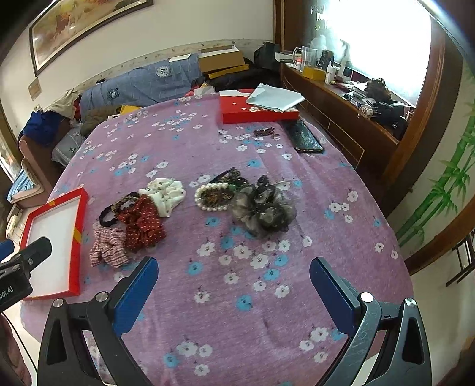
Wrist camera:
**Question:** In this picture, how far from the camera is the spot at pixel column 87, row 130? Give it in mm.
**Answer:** 1263 mm, roughly.

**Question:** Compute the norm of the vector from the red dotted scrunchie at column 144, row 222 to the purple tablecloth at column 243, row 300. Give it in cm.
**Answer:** About 19.1 cm.

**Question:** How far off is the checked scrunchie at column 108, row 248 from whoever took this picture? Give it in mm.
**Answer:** About 242 mm from the camera.

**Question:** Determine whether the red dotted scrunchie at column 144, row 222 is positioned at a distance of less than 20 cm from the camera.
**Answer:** nope

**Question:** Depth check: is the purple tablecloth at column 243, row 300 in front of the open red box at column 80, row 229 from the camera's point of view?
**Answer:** yep

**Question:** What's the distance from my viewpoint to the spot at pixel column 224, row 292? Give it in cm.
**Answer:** The depth is 23.4 cm.

